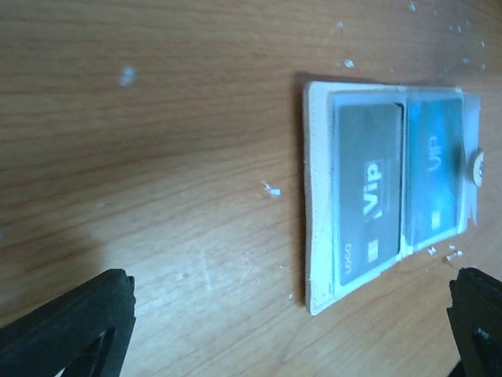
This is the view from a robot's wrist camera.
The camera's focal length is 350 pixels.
[INFO] TCP correction for the dark grey VIP card @ (369, 130) (centimetres; positive means right and down): 3.8, -1.5
[INFO] fingertips to the bright blue VIP card @ (434, 121) (centimetres): 15.7
